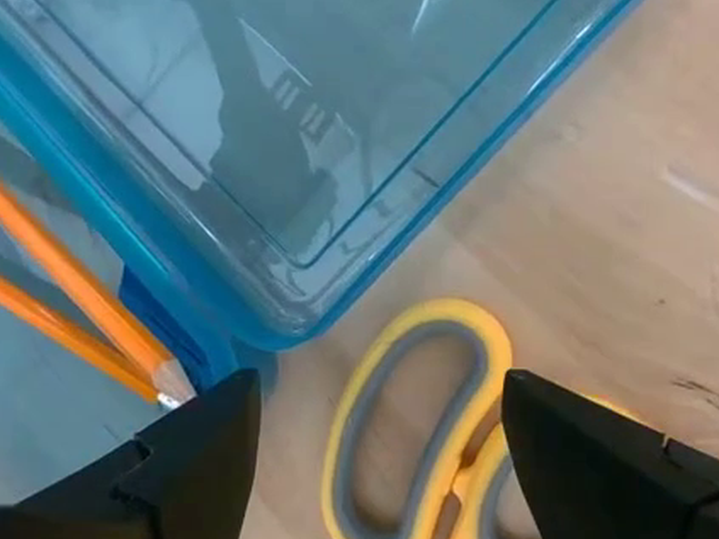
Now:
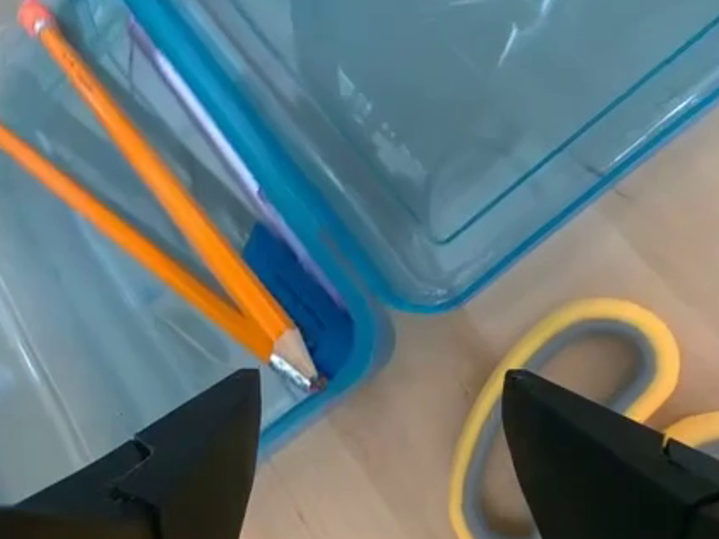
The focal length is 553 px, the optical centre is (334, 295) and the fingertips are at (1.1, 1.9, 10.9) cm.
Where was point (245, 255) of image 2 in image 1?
[120, 297]
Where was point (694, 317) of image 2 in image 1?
[521, 309]
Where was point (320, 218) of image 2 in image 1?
[182, 257]
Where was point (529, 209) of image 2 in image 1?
[379, 227]
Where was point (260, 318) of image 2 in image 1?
[135, 352]
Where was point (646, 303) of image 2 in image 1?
[478, 300]
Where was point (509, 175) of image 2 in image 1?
[361, 195]
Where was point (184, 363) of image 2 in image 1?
[63, 401]
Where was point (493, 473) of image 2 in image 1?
[364, 476]
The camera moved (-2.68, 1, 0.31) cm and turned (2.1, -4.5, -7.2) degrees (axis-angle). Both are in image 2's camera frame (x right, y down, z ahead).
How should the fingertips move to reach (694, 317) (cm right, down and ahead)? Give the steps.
In image 1: (521, 309)
Lens distortion: small
With the camera's turn undone = (521, 309) rotated by (-2.1, 4.5, 7.2) degrees = (567, 357)
Parallax in x = 567 - 694 = -127 px
Pixels from centre = 567 - 334 = 233 px
Depth = (focal length · move right - pixels from centre · move ahead) / parallax = (553 · (-2.68) - 233 · 0.31) / (-127) = (-1482.04 - 72.23) / (-127) = -1554.27 / (-127) = 12.2 cm
Right of the camera = (x - centre x) · depth / focal length = (694 - 334) · 12.2 / 553 = 7.9 cm
Down from the camera = (y - centre y) · depth / focal length = (317 - 295) · 12.2 / 553 = 0.5 cm
From the fingertips = (right, down, depth) - fingertips = (7.9, 0.5, 12.2) - (1.1, 1.9, 10.9) = (6.8, -1.4, 1.3) cm
Would the fingertips close on that exact spot? no
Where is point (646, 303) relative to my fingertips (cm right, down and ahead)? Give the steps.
In image 1: (478, 300)
Lens distortion: small
With the camera's turn undone = (478, 300) rotated by (-2.1, 4.5, 7.2) degrees = (522, 342)
Parallax in x = 522 - 646 = -124 px
Pixels from centre = 522 - 334 = 188 px
Depth = (focal length · move right - pixels from centre · move ahead) / parallax = (553 · (-2.68) - 188 · 0.31) / (-124) = (-1482.04 - 58.28) / (-124) = -1540.32 / (-124) = 12.4 cm
Right of the camera = (x - centre x) · depth / focal length = (646 - 334) · 12.4 / 553 = 7.0 cm
Down from the camera = (y - centre y) · depth / focal length = (303 - 295) · 12.4 / 553 = 0.2 cm
From the fingertips = (right, down, depth) - fingertips = (7.0, 0.2, 12.4) - (1.1, 1.9, 10.9) = (5.9, -1.7, 1.5) cm
Would the fingertips close on that exact spot? no
